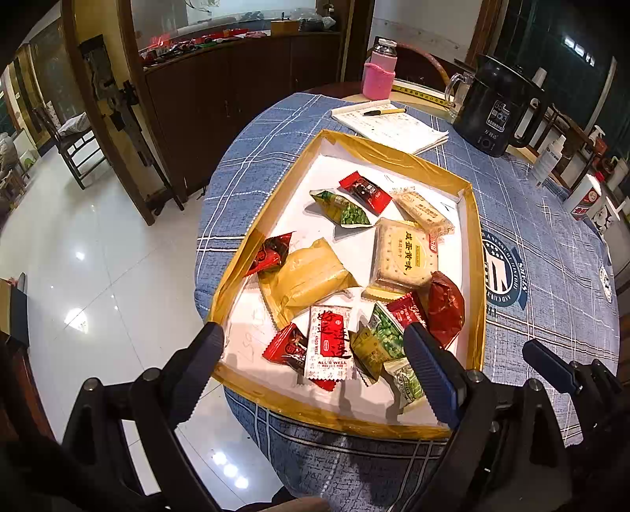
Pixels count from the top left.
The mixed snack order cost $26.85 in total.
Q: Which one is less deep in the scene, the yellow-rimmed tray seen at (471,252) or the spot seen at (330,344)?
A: The spot seen at (330,344) is closer to the camera.
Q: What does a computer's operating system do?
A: It manages the computer's hardware and lets other programs run on it.
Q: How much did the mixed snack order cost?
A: The mixed snack order cost $26.85.
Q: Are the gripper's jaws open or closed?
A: Open
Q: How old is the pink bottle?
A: The photo can't show how old the pink bottle is.
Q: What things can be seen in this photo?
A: Snack packets, a shallow box, a table with a blue cloth, a notepad, a pen, a pink bottle, a black kettle, a chair
